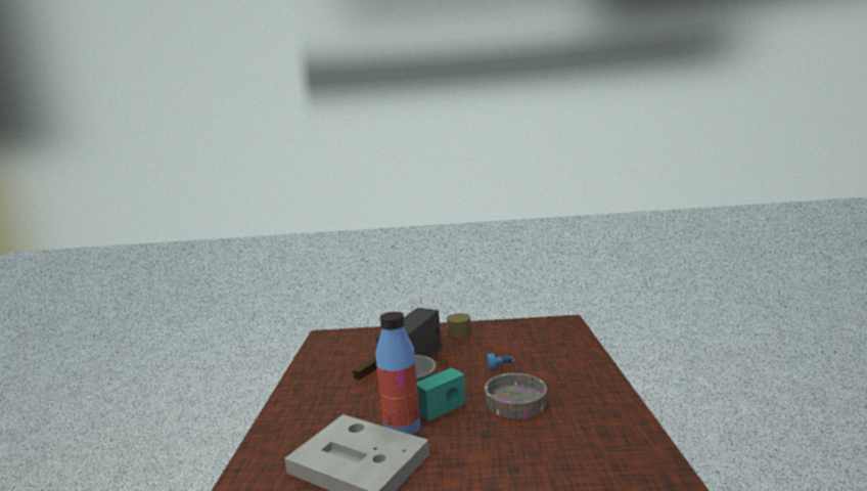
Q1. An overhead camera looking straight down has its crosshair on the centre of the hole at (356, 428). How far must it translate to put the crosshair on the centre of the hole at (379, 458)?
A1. 7.3 centimetres

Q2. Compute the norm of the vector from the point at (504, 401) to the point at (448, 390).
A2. 7.6 centimetres

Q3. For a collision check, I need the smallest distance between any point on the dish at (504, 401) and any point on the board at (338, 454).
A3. 11.7 centimetres

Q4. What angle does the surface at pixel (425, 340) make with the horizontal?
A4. 90°

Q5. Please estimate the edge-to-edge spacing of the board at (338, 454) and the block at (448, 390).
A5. 6.1 centimetres

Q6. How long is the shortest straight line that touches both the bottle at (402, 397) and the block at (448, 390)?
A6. 1.0 centimetres

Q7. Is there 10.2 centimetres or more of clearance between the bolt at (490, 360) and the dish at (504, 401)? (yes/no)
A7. no

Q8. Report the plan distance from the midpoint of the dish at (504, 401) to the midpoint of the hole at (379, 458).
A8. 22.1 centimetres

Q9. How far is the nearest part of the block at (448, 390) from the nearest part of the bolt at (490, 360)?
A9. 8.8 centimetres

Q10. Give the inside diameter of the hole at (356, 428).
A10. 2.0 centimetres

